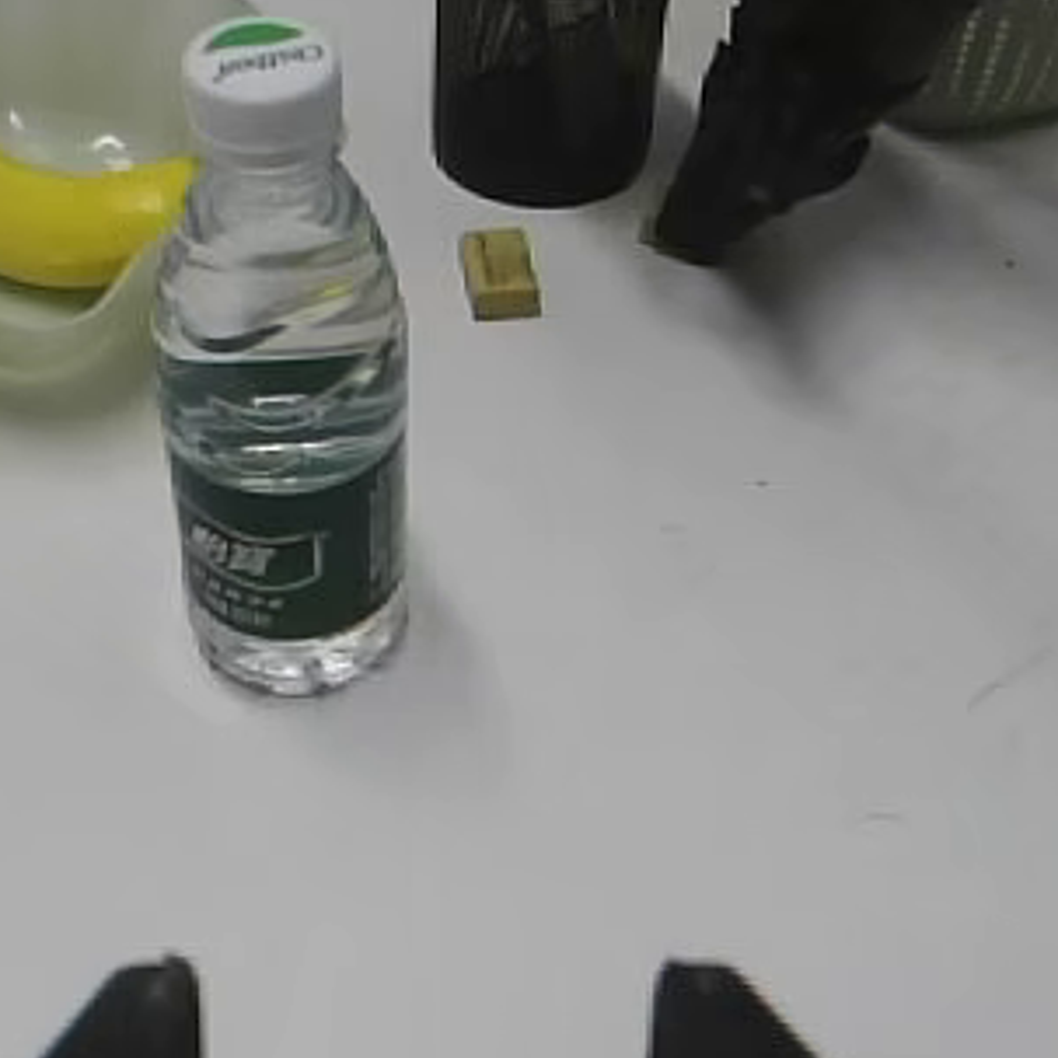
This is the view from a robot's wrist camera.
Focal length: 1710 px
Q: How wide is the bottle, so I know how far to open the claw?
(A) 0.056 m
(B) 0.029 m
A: A
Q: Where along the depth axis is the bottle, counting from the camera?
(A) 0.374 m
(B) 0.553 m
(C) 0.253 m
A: A
